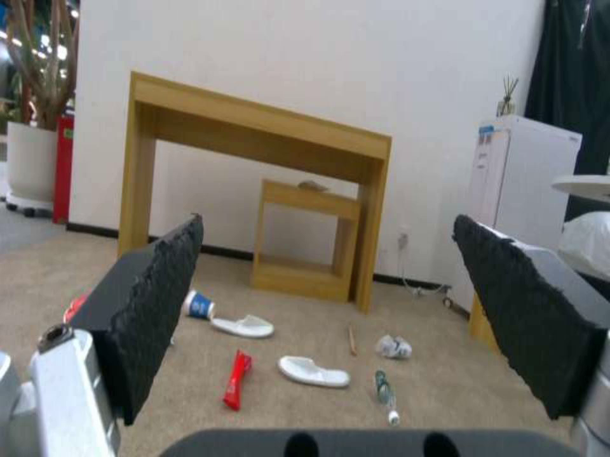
The depth of the surface at x=127, y=26 is 6.4 feet.
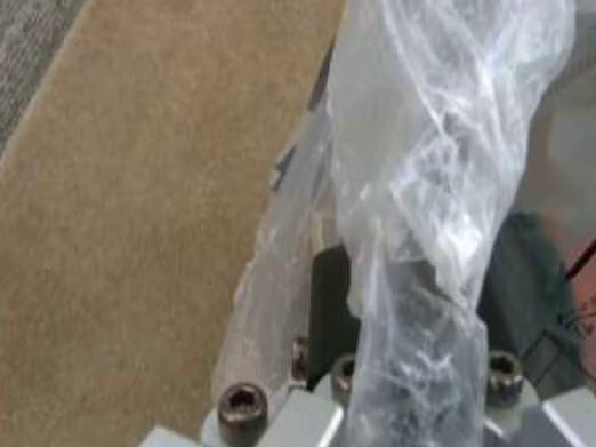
The depth of the surface at x=45, y=402 is 1.4 feet.
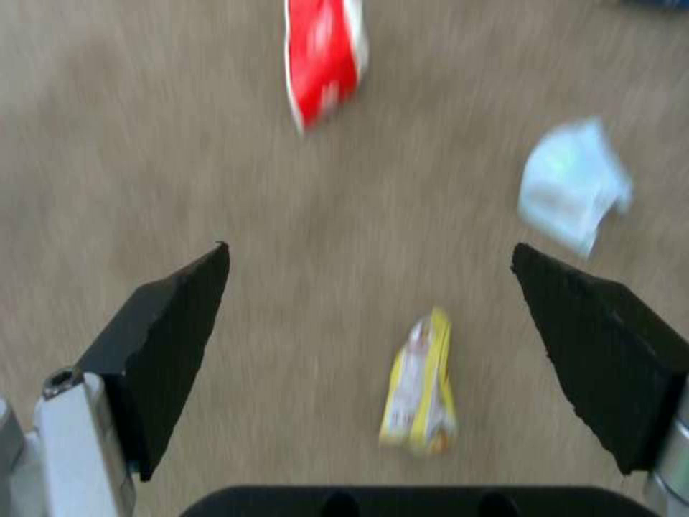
The depth of the surface at x=410, y=333 is 1.2 feet.
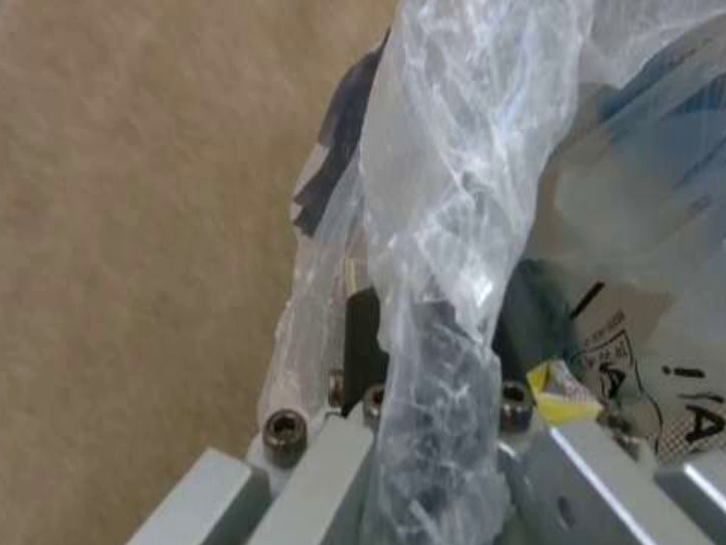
The depth of the surface at x=150, y=385 is 1.3 feet.
